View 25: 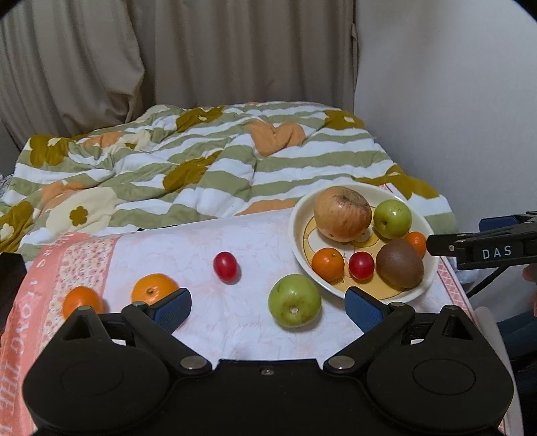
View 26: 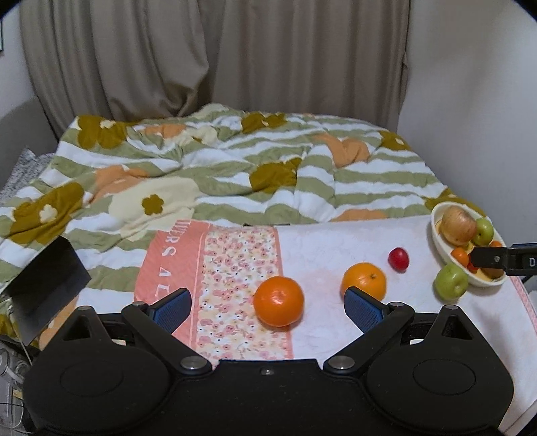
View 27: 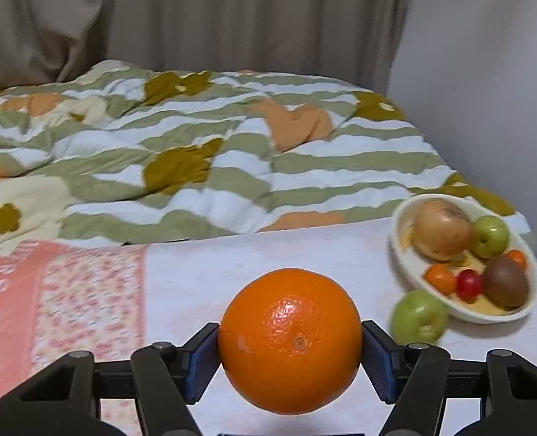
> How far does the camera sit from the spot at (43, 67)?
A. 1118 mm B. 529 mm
A. 1118 mm
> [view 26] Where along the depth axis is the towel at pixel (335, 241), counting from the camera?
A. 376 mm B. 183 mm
A. 376 mm
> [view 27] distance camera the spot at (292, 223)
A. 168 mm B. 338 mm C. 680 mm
C. 680 mm
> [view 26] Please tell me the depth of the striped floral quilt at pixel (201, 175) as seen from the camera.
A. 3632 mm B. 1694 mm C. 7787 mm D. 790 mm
D. 790 mm
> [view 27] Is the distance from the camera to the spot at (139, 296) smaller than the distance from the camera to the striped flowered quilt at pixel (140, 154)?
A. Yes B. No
A. Yes
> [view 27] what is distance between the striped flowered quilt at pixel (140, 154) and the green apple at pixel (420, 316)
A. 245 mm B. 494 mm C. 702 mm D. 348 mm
C. 702 mm
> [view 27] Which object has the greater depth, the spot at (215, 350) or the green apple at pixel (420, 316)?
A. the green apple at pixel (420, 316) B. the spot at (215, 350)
A. the green apple at pixel (420, 316)
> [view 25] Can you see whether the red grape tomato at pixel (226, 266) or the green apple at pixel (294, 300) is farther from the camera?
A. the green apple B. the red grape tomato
B. the red grape tomato
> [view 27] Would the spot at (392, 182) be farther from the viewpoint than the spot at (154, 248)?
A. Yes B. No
A. Yes
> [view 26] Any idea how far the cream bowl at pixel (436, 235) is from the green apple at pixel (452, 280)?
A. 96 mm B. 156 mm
A. 96 mm
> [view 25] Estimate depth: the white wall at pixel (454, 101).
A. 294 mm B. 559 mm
B. 559 mm
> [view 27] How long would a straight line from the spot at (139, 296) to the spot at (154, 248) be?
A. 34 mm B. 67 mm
B. 67 mm
